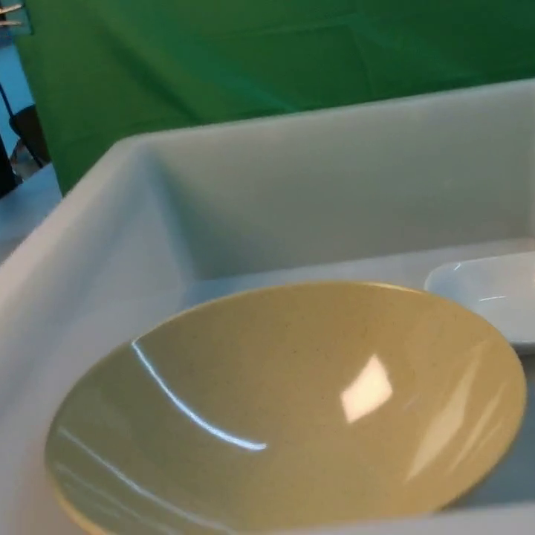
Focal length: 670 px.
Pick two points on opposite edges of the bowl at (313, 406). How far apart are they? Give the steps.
Actual size ≈ 22.4 cm
Edges: (48, 433), (524, 381)
Size in pixels = √((524 − 48)² + (433 − 381)²) = 479 px
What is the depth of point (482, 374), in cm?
35.8
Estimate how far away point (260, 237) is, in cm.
65.8
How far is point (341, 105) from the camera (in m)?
0.680
